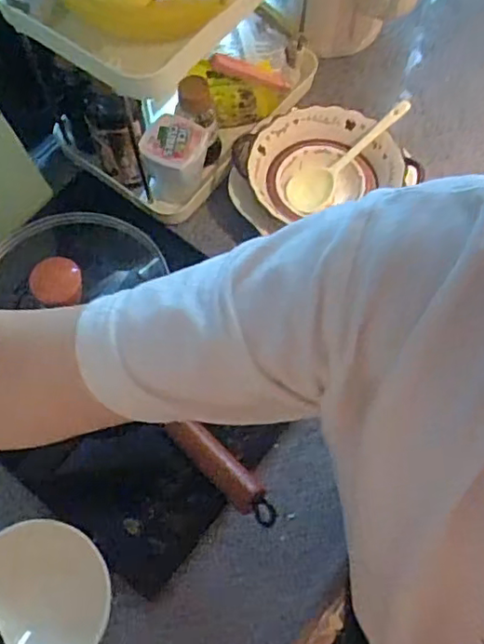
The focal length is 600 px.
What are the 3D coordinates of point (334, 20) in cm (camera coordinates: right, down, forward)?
(11.2, -36.4, 71.9)

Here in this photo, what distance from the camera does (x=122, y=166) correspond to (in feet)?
2.132

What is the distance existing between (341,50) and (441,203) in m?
0.609

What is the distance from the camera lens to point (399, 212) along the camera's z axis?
0.789 ft

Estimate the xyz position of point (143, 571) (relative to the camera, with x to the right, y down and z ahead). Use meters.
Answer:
(-0.087, 0.221, 0.537)

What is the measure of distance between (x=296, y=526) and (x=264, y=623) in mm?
85

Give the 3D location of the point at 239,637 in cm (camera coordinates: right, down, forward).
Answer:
(-0.2, 27.3, 52.7)

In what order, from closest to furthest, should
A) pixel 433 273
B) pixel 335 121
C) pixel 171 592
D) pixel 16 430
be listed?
pixel 433 273, pixel 16 430, pixel 171 592, pixel 335 121

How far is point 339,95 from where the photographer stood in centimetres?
81.9

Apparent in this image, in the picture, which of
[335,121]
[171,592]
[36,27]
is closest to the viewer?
[36,27]

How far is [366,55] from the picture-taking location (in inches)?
30.71

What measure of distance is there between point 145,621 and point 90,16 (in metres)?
0.518

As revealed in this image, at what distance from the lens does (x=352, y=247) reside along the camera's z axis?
0.794 ft

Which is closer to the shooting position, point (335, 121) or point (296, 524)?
point (296, 524)

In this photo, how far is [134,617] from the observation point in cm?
52.6

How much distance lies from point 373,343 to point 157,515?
376 millimetres

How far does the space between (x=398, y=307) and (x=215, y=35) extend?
36.4cm

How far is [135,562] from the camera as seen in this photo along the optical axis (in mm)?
538

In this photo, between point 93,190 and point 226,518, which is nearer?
point 226,518

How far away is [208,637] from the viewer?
0.527m

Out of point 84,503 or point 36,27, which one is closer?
point 36,27

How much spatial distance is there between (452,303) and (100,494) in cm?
41.0

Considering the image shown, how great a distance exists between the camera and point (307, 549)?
54.2cm
